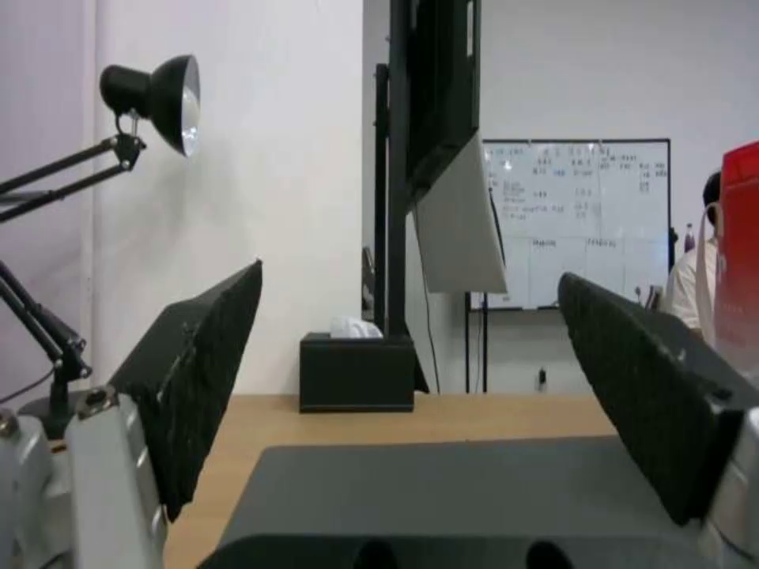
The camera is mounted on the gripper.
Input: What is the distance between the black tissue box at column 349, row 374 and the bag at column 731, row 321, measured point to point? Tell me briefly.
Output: Somewhere around 50.1 centimetres.
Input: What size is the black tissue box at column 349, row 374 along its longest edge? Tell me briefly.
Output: 19.6 centimetres.
